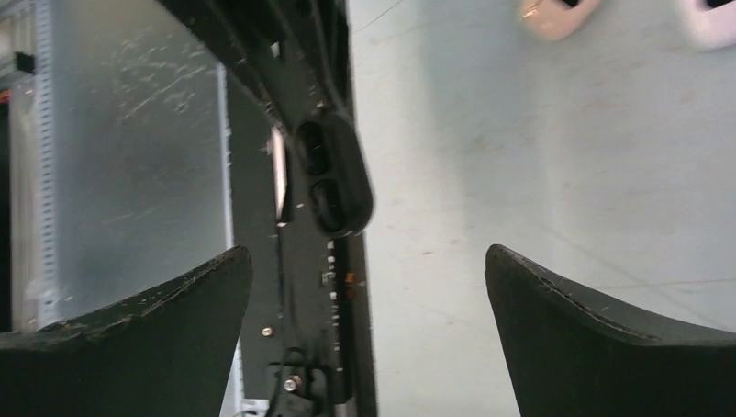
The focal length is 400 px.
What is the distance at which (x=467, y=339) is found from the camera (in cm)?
31.3

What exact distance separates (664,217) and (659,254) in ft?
0.08

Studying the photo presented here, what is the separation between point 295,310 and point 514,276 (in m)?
0.30

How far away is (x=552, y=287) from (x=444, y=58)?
27.1cm

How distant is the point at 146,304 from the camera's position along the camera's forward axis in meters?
0.09

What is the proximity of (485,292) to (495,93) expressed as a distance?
0.16 metres

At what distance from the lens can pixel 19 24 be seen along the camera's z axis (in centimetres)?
62.9

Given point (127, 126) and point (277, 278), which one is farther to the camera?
point (127, 126)

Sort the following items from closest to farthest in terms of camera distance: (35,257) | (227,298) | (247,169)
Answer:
1. (227,298)
2. (247,169)
3. (35,257)

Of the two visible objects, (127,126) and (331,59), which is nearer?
(331,59)

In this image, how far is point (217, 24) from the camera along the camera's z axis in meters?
0.18

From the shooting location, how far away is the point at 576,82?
0.28m

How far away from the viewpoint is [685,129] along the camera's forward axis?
0.839ft

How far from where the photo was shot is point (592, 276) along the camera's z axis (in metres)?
0.28

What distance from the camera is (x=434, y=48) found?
1.088ft

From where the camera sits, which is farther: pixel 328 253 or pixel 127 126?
pixel 127 126

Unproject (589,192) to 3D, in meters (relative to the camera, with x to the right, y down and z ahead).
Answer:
(0.157, -0.011, 0.279)

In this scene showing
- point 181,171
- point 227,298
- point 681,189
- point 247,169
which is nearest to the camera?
point 227,298

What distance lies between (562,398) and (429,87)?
283mm

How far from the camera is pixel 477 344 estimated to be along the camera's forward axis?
0.31 m

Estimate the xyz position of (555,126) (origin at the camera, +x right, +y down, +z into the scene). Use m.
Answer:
(0.138, -0.061, 0.290)

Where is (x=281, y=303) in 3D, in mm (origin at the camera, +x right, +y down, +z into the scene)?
(-85, 93, 387)

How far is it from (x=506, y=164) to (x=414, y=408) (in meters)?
0.21
